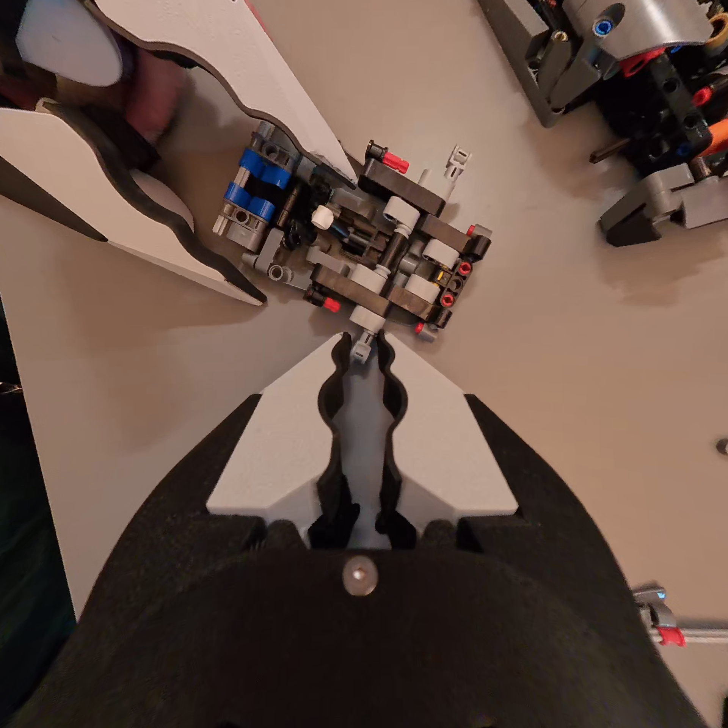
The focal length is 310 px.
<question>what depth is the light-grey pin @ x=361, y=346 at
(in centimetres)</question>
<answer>It's 14.2 cm away.</answer>
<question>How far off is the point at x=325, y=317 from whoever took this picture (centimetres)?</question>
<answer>About 16.1 cm.</answer>
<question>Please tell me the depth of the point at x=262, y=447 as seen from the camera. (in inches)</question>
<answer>The camera is 3.0 in from the point at x=262, y=447.</answer>
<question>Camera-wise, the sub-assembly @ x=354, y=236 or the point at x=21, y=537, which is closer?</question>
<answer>The sub-assembly @ x=354, y=236, by the look of it.</answer>
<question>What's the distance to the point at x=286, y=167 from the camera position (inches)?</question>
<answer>It's about 5.6 in away.</answer>
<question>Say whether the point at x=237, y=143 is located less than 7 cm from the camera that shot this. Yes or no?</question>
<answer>No.</answer>
